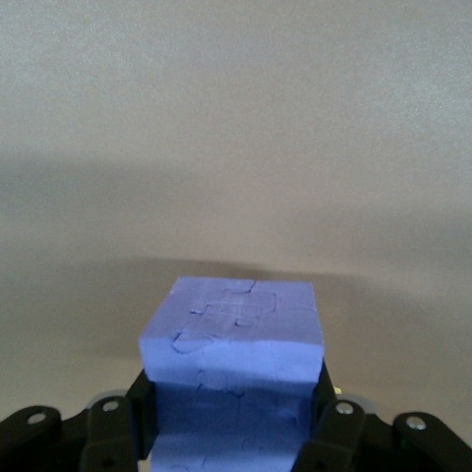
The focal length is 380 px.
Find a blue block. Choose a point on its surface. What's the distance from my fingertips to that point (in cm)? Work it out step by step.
Where the fingertips would meet: at (237, 384), depth ≈ 16.4 cm
Blue block: at (233, 348), depth ≈ 12.4 cm
Forward = object depth - fingertip depth = 12.4 - 16.4 = -4.0 cm
Right of the fingertips ≈ 0.1 cm
Down from the fingertips ≈ -2.7 cm
Straight-line distance = sqrt(forward^2 + right^2 + down^2) = sqrt((-4.0)^2 + 0.1^2 + (-2.7)^2) = 4.8 cm
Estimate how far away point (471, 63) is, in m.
0.197
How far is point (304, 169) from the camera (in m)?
0.212
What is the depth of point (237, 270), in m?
0.229
